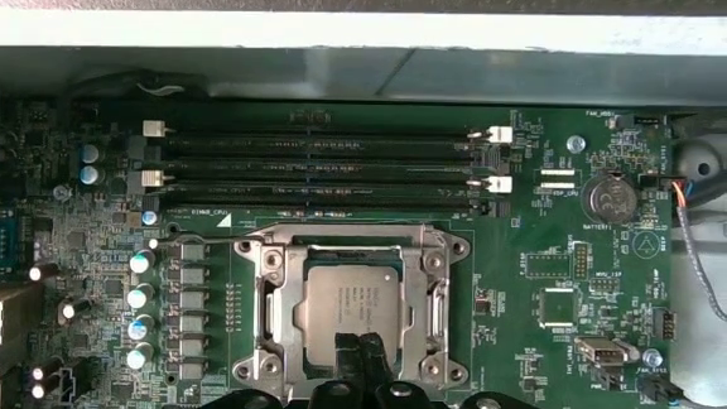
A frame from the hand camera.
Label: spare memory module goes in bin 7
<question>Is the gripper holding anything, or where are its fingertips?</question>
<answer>Nothing visibly held; fingertips over the processor</answer>
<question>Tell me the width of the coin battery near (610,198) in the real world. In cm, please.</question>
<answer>2.3 centimetres</answer>
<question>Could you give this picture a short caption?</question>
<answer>Black gripper above a green computer motherboard</answer>
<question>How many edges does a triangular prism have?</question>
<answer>Nine edges</answer>
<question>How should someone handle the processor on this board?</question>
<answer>Hold it only by its edges and avoid touching the contacts underneath.</answer>
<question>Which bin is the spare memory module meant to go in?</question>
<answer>Bin 7</answer>
